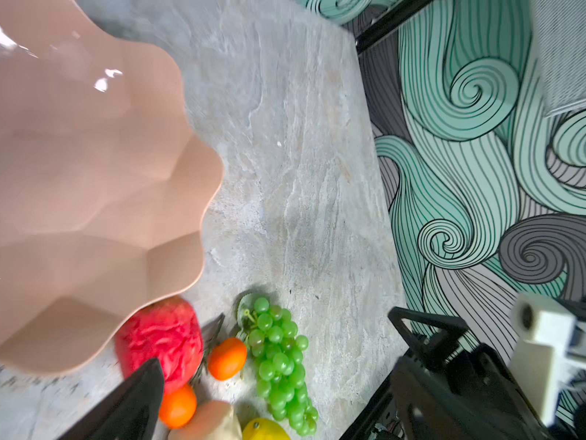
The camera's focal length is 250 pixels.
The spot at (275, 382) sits 274 millimeters from the camera.
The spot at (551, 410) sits 199 millimeters from the camera.
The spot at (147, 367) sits 81 millimeters from the camera.
